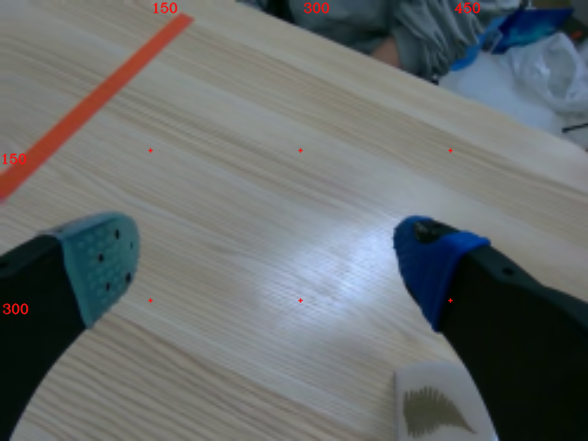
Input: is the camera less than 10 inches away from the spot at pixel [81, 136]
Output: no
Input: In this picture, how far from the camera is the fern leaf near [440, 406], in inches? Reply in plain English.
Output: As far as I can tell, the fern leaf near [440, 406] is 10.2 inches from the camera.
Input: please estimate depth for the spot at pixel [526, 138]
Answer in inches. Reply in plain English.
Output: The spot at pixel [526, 138] sits 17.9 inches from the camera.
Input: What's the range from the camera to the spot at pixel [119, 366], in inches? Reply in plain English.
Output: Relative to the camera, the spot at pixel [119, 366] sits at a depth of 10.0 inches.
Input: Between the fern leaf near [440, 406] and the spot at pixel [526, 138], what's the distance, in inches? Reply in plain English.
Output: The actual distance between the fern leaf near [440, 406] and the spot at pixel [526, 138] is close to 14.2 inches.
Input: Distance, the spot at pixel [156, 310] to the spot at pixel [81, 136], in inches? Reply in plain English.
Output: The actual distance between the spot at pixel [156, 310] and the spot at pixel [81, 136] is close to 7.4 inches.
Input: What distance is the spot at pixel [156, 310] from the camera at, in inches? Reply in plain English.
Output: In camera coordinates, the spot at pixel [156, 310] has a depth of 10.9 inches.
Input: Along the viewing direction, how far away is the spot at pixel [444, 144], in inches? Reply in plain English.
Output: Along the camera's viewing axis, the spot at pixel [444, 144] is 16.6 inches out.
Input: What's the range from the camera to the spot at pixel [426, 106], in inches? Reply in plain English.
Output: The camera is separated from the spot at pixel [426, 106] by 17.6 inches.
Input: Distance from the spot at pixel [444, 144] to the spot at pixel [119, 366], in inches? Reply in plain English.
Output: The spot at pixel [444, 144] lies at a distance from the spot at pixel [119, 366] of about 15.4 inches.
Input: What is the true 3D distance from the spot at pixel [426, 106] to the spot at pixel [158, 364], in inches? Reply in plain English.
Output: Straight-line distance, the spot at pixel [426, 106] to the spot at pixel [158, 364]: 15.9 inches.
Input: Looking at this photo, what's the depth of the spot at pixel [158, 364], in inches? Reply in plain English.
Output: The depth of the spot at pixel [158, 364] is 10.2 inches.
